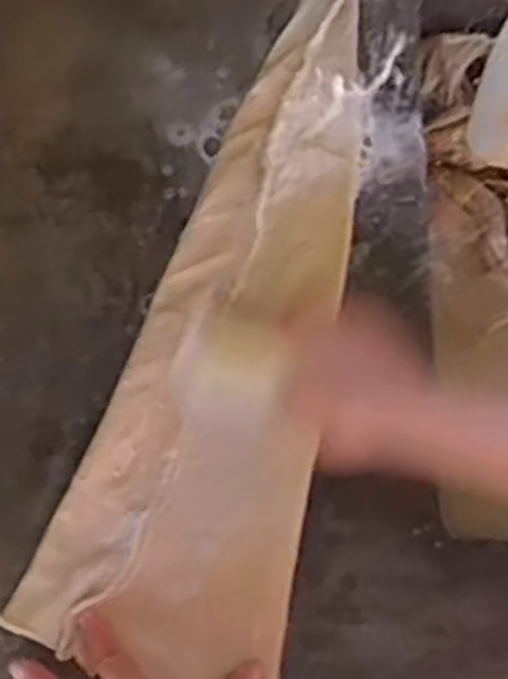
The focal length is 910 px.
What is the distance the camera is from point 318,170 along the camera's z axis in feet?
2.091

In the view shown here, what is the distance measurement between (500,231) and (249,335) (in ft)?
0.919

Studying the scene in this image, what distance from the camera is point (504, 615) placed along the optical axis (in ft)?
1.876

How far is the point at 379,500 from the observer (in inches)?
22.70

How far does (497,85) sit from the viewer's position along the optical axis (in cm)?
71.9

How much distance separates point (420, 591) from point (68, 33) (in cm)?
45.1

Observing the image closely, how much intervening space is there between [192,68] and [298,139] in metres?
0.096

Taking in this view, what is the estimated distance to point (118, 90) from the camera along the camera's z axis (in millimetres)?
643

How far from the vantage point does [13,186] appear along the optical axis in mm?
613

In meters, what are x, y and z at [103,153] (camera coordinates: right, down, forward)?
(-0.107, -0.132, 0.627)

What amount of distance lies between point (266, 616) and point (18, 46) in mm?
429

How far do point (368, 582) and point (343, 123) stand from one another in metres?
0.310

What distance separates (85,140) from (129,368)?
0.172 meters

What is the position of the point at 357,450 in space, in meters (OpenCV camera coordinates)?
(0.052, 0.058, 0.492)

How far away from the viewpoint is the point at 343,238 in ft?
2.047

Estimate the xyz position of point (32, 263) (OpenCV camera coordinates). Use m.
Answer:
(-0.151, -0.052, 0.602)

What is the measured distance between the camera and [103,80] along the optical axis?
643 mm

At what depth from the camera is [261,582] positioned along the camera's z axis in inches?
21.62
